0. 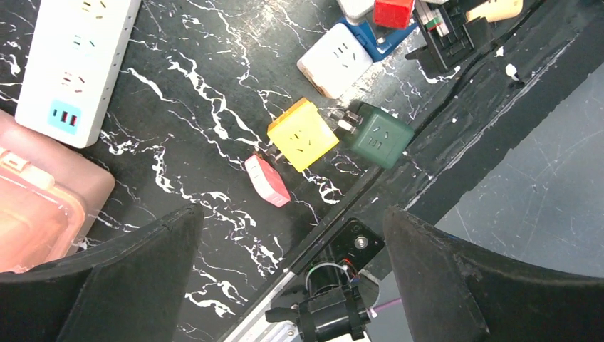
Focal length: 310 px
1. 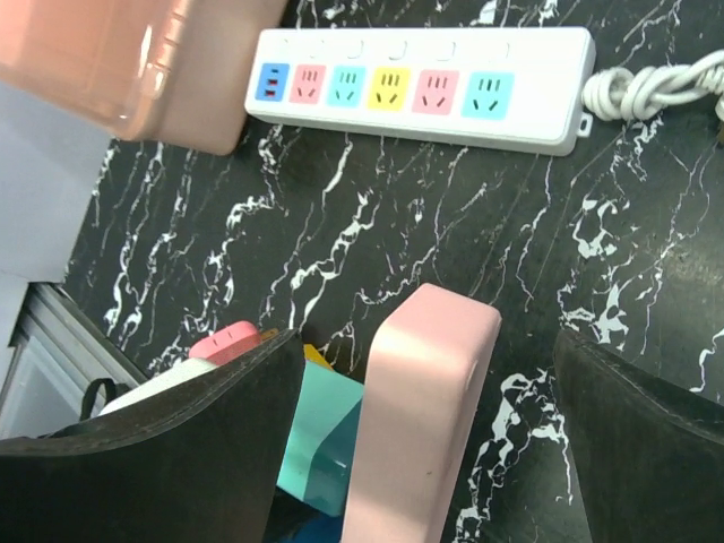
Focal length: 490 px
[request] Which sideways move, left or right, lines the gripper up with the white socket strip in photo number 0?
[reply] left
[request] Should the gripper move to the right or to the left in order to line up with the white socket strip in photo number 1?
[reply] right
